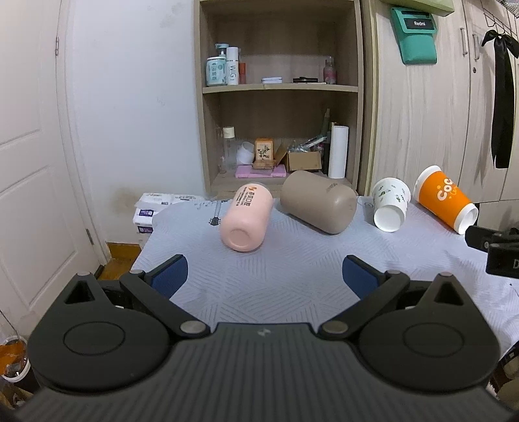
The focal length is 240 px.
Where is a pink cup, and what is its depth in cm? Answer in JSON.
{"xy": [244, 224], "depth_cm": 29.6}
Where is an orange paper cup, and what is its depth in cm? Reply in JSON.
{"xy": [435, 191], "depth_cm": 37.1}
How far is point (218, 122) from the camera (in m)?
0.859
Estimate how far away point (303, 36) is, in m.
0.784
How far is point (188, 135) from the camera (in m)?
1.047
